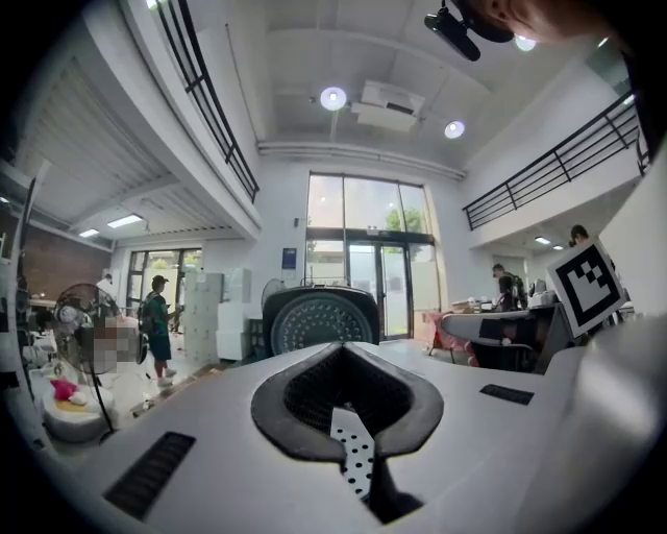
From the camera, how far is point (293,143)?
From where the picture was taken, point (293,143) is about 318.7 cm away.
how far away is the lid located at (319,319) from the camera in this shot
From the lens, the lid located at (319,319) is about 33.4 cm away.
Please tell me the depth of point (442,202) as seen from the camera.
Point (442,202) is at a depth of 408.8 cm.
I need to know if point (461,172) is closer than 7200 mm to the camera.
Yes
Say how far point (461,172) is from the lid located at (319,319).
Taking depth into account, point (461,172) and the lid located at (319,319) are 614.4 cm apart.
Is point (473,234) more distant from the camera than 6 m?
No
